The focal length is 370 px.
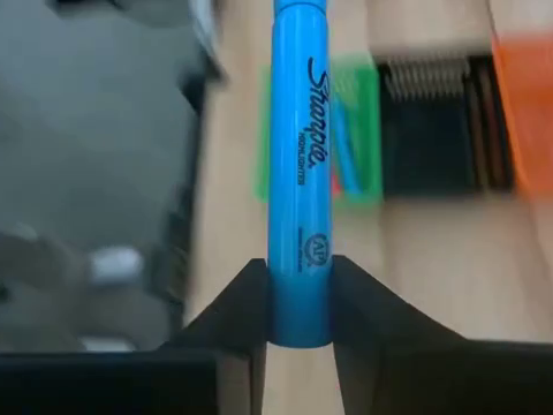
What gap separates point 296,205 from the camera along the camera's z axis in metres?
0.096

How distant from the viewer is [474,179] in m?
0.380

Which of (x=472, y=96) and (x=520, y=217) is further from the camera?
(x=472, y=96)

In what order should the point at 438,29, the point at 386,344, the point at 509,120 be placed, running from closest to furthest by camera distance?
the point at 386,344 → the point at 509,120 → the point at 438,29

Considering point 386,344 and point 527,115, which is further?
point 527,115

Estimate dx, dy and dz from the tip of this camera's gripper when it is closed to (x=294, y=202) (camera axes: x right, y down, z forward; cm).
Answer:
(-0.1, -2.1, -1.4)

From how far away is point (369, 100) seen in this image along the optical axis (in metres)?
0.383

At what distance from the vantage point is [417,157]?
398 millimetres

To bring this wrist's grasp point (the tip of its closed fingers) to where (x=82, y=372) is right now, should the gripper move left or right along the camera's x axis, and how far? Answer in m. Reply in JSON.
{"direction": "left", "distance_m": 0.023}

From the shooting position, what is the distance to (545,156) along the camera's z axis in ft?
1.229

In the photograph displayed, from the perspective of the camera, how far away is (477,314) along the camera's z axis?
339 millimetres

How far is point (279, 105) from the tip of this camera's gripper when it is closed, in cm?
4.8

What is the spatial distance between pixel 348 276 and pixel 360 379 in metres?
0.024

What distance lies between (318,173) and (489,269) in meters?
0.319

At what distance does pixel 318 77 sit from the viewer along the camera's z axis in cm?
10.2

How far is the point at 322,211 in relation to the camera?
9.6 cm

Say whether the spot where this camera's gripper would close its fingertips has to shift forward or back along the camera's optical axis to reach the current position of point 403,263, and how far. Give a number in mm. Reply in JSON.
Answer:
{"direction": "forward", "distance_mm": 255}

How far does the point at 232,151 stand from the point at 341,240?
167 mm

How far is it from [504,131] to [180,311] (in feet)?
1.169

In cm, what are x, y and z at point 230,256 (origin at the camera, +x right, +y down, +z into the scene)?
(-4.9, 5.2, 39.7)

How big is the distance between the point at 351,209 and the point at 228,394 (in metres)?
0.362

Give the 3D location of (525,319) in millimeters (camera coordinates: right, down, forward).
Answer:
(216, 97, 330)

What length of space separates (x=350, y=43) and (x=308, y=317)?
17.78 inches

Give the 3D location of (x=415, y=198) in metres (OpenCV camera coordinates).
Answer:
(0.140, -0.009, 0.384)

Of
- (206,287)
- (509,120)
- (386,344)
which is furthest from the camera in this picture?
(206,287)

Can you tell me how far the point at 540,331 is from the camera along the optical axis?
32.5cm

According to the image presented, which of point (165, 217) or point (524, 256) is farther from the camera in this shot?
point (165, 217)
